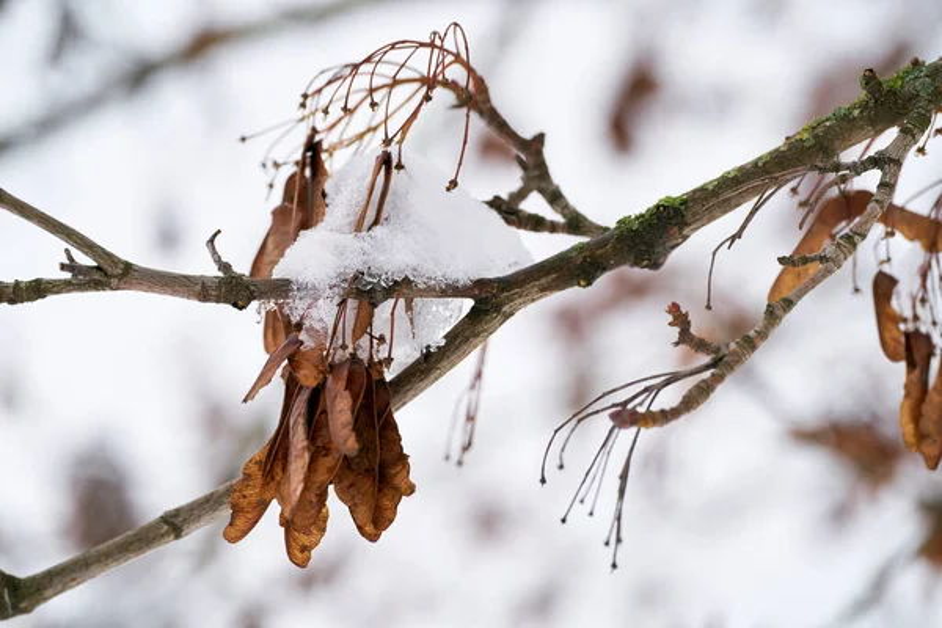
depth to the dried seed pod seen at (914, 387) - 0.36 m
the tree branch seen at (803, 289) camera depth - 0.34 m
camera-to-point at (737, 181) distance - 0.36 m
